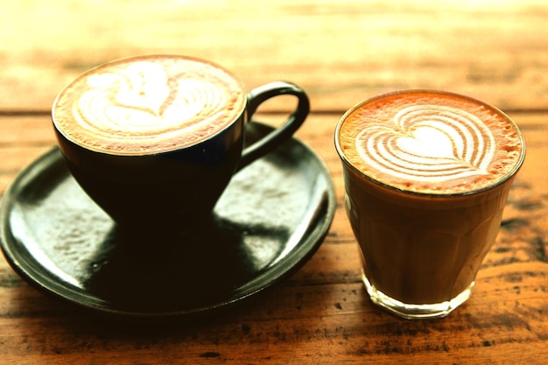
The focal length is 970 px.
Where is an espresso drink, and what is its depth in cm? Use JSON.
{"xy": [426, 193], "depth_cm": 40.5}
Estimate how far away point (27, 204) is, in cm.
51.3
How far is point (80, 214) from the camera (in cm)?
51.3
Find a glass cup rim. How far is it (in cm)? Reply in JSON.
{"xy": [424, 193], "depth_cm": 40.5}
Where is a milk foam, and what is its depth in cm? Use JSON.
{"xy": [148, 105], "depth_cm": 47.9}
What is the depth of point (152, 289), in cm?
45.7
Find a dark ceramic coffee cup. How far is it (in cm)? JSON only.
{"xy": [172, 155], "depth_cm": 44.4}
